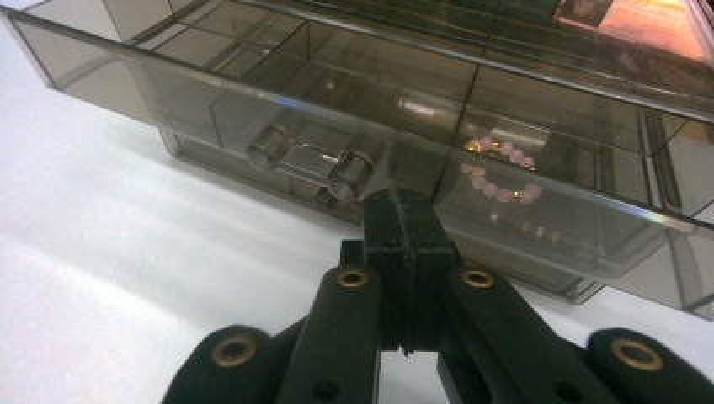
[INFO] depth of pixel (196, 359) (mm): 55
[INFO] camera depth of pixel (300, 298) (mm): 168
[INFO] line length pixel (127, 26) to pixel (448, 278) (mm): 173
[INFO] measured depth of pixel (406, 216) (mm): 87
